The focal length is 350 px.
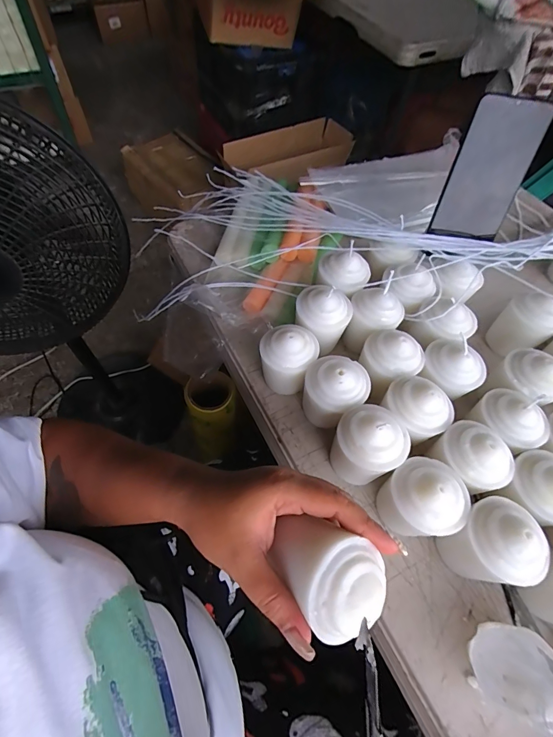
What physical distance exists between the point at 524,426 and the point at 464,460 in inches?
2.88

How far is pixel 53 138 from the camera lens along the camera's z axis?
1.547ft

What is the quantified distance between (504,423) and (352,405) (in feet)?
0.437

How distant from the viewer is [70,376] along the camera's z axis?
118.6 centimetres

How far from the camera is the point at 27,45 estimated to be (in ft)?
4.070

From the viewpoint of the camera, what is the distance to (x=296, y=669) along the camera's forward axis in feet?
1.298

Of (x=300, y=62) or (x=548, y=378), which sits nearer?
(x=548, y=378)

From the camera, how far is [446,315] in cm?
36.9

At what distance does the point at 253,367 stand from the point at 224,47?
1.447 metres

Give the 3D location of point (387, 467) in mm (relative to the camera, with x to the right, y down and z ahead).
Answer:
(87, 80, 288)

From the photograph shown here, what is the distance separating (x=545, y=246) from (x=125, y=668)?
52.2 centimetres

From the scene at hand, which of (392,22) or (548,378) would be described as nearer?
(548,378)

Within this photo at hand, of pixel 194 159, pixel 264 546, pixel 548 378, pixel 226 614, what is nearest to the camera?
pixel 264 546

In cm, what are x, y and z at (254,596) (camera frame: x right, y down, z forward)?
(-1.4, 12.8, 19.6)

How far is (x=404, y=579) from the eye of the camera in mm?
300

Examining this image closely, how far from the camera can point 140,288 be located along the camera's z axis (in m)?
1.505

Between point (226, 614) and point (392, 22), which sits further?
point (392, 22)

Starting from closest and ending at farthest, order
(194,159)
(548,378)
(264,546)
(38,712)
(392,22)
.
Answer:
(38,712)
(264,546)
(548,378)
(392,22)
(194,159)

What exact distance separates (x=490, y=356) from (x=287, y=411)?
0.846ft

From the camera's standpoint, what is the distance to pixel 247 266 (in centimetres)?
44.2

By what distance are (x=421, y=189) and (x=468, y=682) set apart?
1.818ft

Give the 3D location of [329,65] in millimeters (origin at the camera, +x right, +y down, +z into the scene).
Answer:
(184, -1086, 1297)

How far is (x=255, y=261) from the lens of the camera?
436 millimetres
